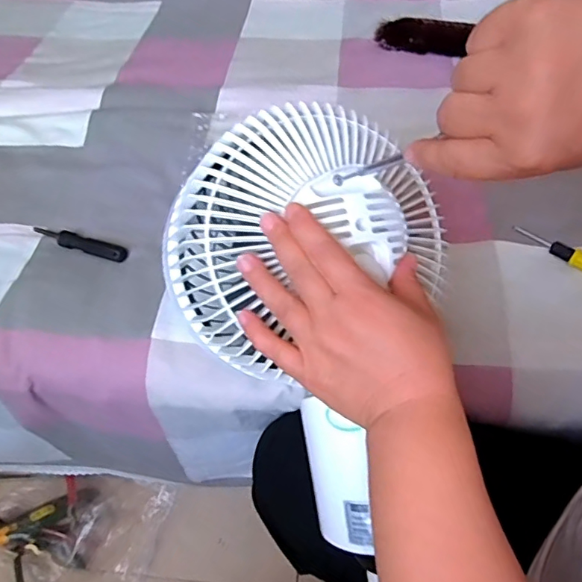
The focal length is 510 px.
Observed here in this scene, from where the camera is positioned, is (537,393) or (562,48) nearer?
(562,48)

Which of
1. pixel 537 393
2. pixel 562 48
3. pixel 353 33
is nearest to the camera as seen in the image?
pixel 562 48

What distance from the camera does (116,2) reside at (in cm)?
93.9

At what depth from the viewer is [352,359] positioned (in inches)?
11.80

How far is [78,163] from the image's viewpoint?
2.136 ft

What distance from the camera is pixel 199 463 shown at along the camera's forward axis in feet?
1.975

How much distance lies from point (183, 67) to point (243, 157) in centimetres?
51.3

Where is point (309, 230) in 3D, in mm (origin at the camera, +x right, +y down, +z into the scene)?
(11, -38, 319)

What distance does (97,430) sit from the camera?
0.558 metres

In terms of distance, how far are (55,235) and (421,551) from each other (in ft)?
1.664

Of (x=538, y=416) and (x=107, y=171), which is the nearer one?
(x=538, y=416)

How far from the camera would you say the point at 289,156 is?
0.362 meters

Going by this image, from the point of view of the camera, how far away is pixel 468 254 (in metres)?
0.521

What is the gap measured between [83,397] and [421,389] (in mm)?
346

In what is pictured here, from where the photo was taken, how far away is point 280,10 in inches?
34.20

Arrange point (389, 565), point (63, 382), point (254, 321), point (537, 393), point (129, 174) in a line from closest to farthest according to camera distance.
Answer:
1. point (389, 565)
2. point (254, 321)
3. point (537, 393)
4. point (63, 382)
5. point (129, 174)

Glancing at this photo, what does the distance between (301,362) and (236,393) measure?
16.2 centimetres

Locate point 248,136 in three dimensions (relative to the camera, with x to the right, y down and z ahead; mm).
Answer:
(-30, -110, 363)

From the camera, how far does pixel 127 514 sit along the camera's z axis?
766 millimetres

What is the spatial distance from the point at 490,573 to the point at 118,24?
955 millimetres

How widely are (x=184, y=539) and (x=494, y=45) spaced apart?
29.71 inches

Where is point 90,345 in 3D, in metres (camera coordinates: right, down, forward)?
(-0.193, 0.053, 0.490)
